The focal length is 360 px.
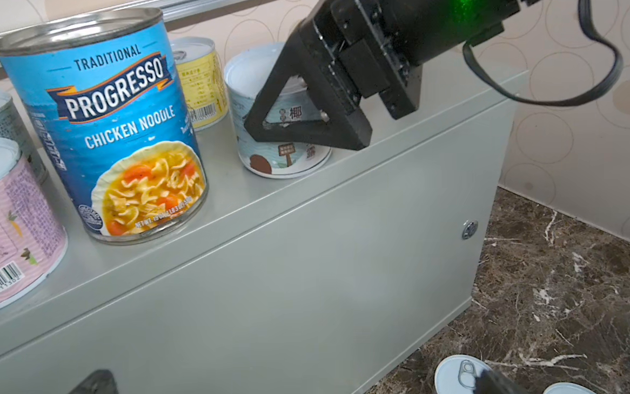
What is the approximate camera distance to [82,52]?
6.18 inches

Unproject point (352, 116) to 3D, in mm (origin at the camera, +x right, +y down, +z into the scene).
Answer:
(19, -40, 190)

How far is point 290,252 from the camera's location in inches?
11.39

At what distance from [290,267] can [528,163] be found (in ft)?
2.353

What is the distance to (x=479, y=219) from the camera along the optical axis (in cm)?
46.6

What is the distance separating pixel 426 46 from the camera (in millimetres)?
188

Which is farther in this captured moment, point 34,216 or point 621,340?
point 621,340

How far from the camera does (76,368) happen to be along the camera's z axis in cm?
22.0

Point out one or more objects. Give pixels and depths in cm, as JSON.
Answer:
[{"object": "white-lidded can", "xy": [276, 122], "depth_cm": 22.5}]

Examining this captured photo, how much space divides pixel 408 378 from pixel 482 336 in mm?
130

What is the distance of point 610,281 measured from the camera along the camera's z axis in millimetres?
600

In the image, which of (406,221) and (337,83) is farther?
(406,221)

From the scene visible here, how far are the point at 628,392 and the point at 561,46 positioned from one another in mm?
526

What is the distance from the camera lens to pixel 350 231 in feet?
1.057

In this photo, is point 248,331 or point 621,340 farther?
point 621,340

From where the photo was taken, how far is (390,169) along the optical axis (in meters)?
0.316

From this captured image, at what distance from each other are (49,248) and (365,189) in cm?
22.5

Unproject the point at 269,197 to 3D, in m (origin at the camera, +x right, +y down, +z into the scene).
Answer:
(-0.032, 0.000, 0.249)
